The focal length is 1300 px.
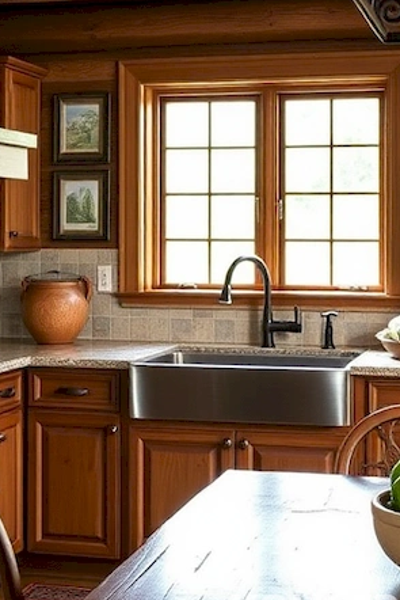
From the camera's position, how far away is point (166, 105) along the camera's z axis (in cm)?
596

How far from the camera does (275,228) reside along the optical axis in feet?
19.1

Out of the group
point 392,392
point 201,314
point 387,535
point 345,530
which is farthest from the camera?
point 201,314

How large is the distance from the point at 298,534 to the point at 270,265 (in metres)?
3.27

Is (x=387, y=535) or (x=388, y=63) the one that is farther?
(x=388, y=63)

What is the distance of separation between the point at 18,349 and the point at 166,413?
0.79 metres

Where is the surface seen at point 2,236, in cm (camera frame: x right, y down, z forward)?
(-85, -27, 555)

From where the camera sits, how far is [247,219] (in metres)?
5.90

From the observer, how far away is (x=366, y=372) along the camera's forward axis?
4.90 m

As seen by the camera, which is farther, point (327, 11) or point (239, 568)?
point (327, 11)

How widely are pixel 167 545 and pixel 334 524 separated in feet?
1.22

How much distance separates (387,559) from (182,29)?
3.60 m

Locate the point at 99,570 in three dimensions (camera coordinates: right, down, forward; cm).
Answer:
(-42, 113, 541)

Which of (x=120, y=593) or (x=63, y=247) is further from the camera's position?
(x=63, y=247)

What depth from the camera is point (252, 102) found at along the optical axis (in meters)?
5.84

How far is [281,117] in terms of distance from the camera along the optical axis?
579 cm

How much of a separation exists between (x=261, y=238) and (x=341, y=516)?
316cm

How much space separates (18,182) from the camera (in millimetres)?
5679

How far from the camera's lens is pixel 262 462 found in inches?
200

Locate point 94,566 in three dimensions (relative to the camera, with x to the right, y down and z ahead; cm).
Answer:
(-44, 111, 542)

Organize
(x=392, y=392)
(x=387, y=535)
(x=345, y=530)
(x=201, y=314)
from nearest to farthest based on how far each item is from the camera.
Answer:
(x=387, y=535) < (x=345, y=530) < (x=392, y=392) < (x=201, y=314)

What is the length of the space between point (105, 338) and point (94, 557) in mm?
1084

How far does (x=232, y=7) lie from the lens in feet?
18.2
